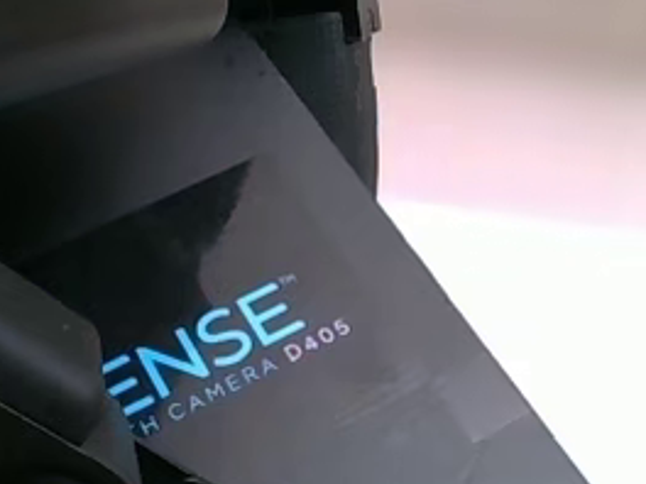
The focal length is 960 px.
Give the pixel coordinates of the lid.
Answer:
(336,365)

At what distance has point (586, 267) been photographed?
1.387 feet

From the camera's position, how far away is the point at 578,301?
396mm

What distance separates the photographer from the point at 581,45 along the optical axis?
486 millimetres

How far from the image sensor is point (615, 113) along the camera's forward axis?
493mm

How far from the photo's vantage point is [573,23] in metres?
0.48
